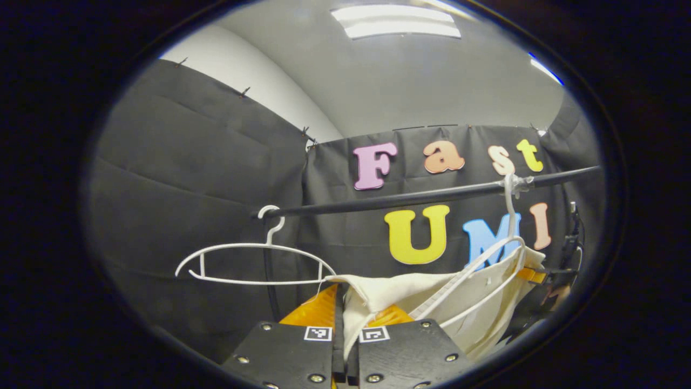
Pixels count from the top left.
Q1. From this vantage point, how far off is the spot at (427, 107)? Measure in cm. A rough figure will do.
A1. Roughly 186 cm.

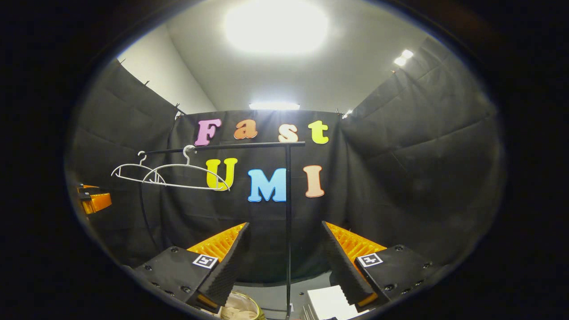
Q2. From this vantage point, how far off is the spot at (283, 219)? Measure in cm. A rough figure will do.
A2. Roughly 100 cm.

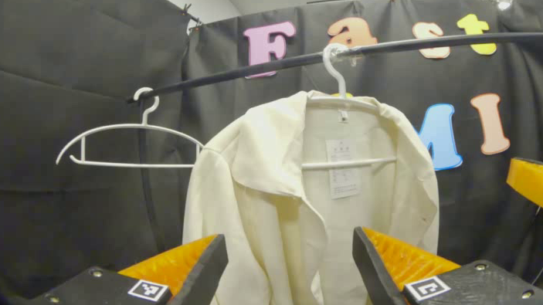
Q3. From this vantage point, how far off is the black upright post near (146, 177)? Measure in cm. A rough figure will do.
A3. Roughly 56 cm.

